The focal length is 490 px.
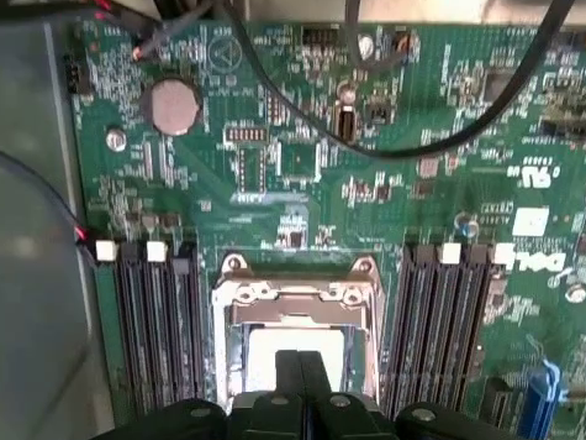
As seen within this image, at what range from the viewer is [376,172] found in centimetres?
19.8

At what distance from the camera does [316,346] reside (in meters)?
0.218

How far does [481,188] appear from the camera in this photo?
7.94 inches

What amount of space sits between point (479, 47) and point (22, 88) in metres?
0.160

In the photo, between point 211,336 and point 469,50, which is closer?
point 469,50

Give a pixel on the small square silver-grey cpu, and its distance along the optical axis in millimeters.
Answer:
[262,361], 221 millimeters

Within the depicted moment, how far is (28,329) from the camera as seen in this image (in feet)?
0.525

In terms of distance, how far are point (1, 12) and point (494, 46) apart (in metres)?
0.159

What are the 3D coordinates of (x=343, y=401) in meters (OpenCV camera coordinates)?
(0.012, 0.041, 0.111)

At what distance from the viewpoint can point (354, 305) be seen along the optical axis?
213 mm

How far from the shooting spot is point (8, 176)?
0.478ft

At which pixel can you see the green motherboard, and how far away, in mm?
(360, 174), 198 mm

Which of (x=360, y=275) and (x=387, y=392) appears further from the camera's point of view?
(x=387, y=392)

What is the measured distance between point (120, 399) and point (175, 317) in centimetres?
6.1

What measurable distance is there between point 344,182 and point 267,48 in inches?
2.36

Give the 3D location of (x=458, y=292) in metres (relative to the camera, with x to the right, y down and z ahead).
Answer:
(0.071, 0.031, 0.213)

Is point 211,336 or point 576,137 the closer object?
point 576,137

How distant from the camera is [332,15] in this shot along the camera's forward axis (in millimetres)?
188

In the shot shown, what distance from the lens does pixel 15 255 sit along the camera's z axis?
0.151m
